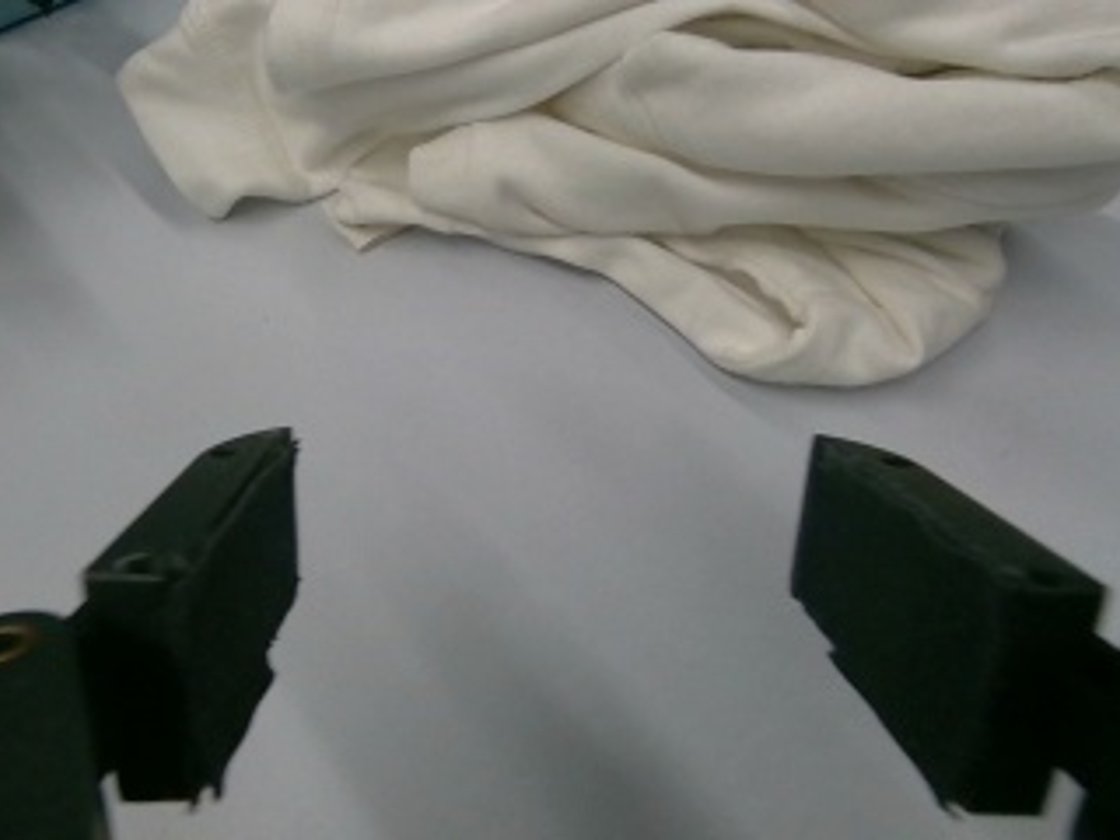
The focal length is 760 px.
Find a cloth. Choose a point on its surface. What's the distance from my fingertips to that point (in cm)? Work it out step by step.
Where the fingertips would meet: pixel (531, 464), depth ≈ 11.2 cm
Cloth: pixel (708, 159), depth ≈ 16.3 cm
Forward = object depth - fingertip depth = 16.3 - 11.2 = 5.1 cm
Right of the fingertips ≈ 4.2 cm
Down from the fingertips ≈ -6.3 cm
Distance = √(forward² + right² + down²) = √(5.1² + 4.2² + (-6.3)²) = 9.1 cm
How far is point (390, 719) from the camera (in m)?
0.146
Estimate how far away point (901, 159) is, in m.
0.148
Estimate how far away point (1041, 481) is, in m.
0.159
